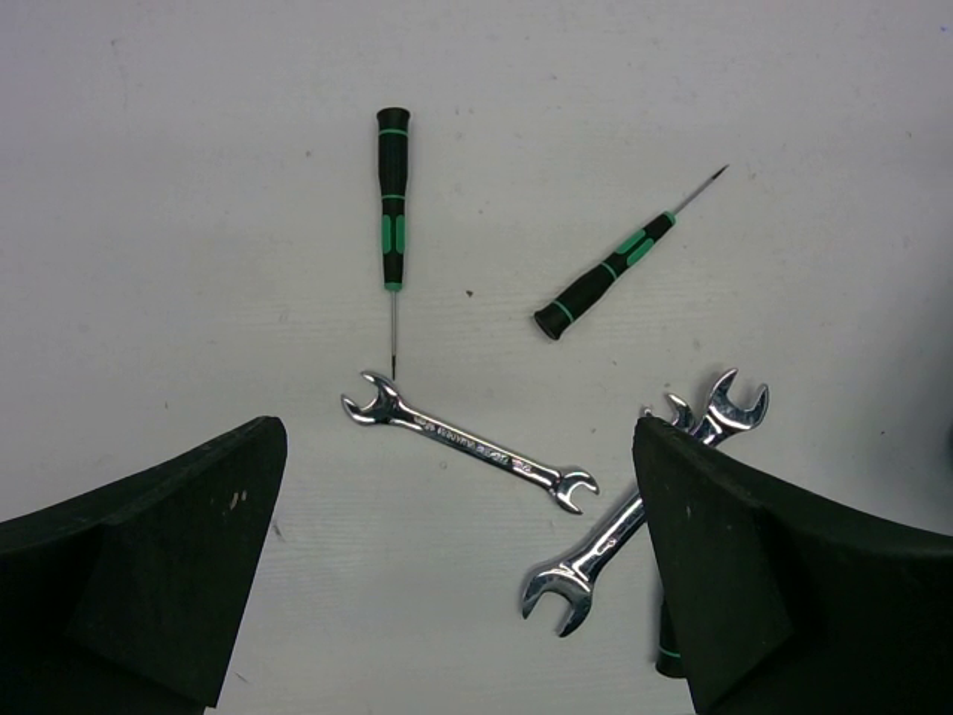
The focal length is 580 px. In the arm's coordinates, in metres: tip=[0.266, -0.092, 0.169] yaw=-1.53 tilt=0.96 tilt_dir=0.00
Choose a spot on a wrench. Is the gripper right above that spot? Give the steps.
Wrench: pixel (389, 408)
Going straight down, the gripper lands at: (451, 419)
Offset right in the picture ≈ -0.034 m
Offset up in the picture ≈ 0.006 m
Picture right, in the arm's axes = (cos(yaw), sin(yaw)) = (cos(-1.53), sin(-1.53)) = (0.041, -0.999)
Picture up, in the arm's axes = (-sin(yaw), cos(yaw)) = (0.999, 0.041)
Move = offset right × picture right + offset up × picture up = -0.034 × (0.041, -0.999) + 0.006 × (0.999, 0.041) = (0.005, 0.034) m
Target = tip + move = (0.266, -0.092) + (0.005, 0.034) = (0.271, -0.058) m
Length of the move = √(0.005² + 0.034²) = 0.034 m
Lined up (within 0.02 m)? 0.034 ≥ 0.02, so no
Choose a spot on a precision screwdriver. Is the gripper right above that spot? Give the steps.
Precision screwdriver: pixel (392, 119)
Going straight down, the gripper lands at: (451, 419)
Offset right in the picture ≈ -0.031 m
Offset up in the picture ≈ 0.161 m
Picture right, in the arm's axes = (cos(yaw), sin(yaw)) = (cos(-1.53), sin(-1.53)) = (0.041, -0.999)
Picture up, in the arm's axes = (-sin(yaw), cos(yaw)) = (0.999, 0.041)
Move = offset right × picture right + offset up × picture up = -0.031 × (0.041, -0.999) + 0.161 × (0.999, 0.041) = (0.160, 0.038) m
Target = tip + move = (0.266, -0.092) + (0.160, 0.038) = (0.426, -0.054) m
Length of the move = √(0.160² + 0.038²) = 0.164 m
Lined up (within 0.02 m)? 0.164 ≥ 0.02, so no
